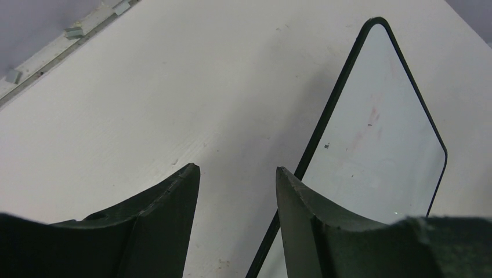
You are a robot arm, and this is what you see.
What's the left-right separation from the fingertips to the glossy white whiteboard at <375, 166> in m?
Right: 0.133 m.

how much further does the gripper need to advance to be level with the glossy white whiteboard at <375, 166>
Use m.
0.058 m.

